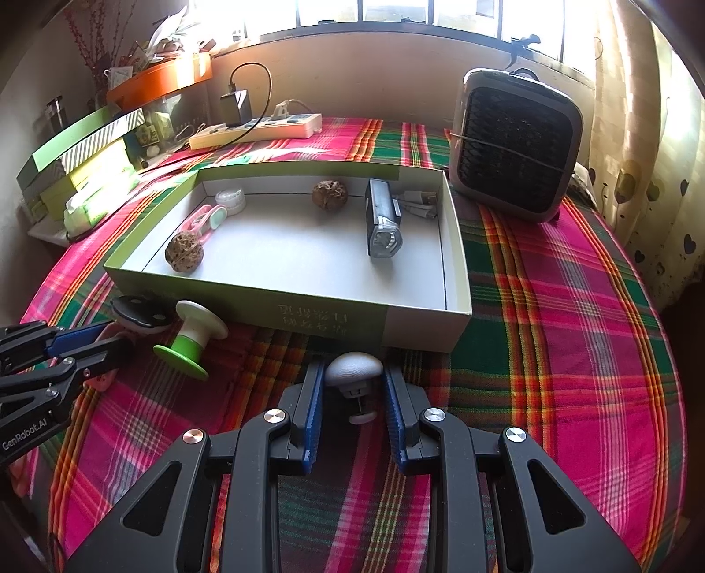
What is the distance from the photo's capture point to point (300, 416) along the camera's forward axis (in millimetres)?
80

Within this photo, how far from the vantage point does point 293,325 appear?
139mm

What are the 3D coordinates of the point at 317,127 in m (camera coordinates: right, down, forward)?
(-0.056, -0.280, 0.388)

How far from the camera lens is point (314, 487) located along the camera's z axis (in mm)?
96

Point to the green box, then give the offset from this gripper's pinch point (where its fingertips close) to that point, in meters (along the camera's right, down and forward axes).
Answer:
(335, 320), offset (-0.008, -0.025, -0.002)

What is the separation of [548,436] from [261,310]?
16.6 cm

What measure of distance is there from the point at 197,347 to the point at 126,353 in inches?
2.49

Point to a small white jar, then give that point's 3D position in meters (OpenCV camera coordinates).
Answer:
(231, 199), at (-0.105, -0.085, 0.213)

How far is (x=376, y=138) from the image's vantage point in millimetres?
361

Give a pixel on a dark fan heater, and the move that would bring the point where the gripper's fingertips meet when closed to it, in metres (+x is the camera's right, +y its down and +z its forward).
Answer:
[516, 146], offset (0.136, -0.160, 0.039)

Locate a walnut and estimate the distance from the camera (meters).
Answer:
(184, 252), 0.161 meters

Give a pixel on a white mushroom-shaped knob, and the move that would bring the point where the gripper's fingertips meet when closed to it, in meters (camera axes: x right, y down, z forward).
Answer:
(354,368), offset (0.000, -0.007, -0.022)

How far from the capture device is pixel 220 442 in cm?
6.9

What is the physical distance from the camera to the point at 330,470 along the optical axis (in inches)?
3.99

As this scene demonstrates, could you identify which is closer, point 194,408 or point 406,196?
point 194,408

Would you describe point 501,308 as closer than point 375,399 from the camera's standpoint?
No

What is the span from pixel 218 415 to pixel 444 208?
198 mm

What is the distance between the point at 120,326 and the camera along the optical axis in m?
0.14

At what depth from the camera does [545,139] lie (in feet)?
0.49

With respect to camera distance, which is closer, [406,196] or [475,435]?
[475,435]

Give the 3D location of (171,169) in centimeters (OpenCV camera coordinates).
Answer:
(-30.3, -21.4, 34.8)

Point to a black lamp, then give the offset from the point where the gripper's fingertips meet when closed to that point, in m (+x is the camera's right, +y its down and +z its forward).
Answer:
(382, 218), offset (0.019, -0.085, 0.036)

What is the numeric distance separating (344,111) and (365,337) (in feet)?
1.79
